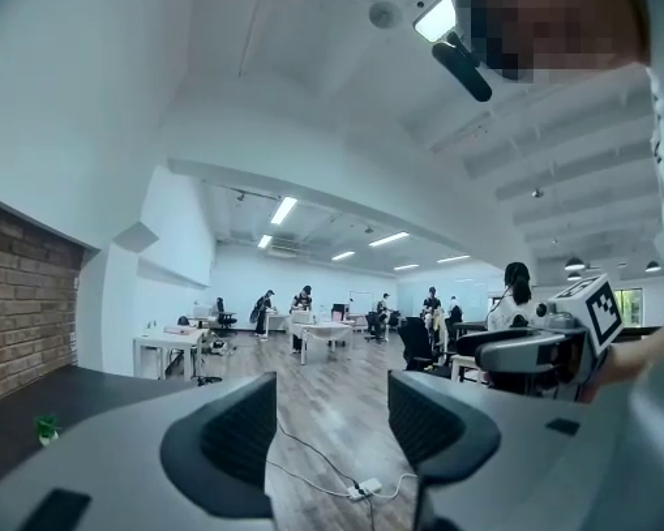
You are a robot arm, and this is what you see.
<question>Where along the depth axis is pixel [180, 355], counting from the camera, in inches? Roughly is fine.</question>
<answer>110 in, roughly.</answer>
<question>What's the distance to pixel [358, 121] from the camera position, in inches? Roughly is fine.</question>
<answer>Depth: 76 in.</answer>
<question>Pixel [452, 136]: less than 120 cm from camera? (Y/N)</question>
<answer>N</answer>
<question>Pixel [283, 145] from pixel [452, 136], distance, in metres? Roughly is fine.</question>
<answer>Somewhere around 2.25 m.</answer>
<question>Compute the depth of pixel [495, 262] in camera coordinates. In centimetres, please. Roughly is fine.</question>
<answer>Around 337 cm.</answer>
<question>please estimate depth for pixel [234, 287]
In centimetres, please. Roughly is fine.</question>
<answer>498 cm, roughly.</answer>
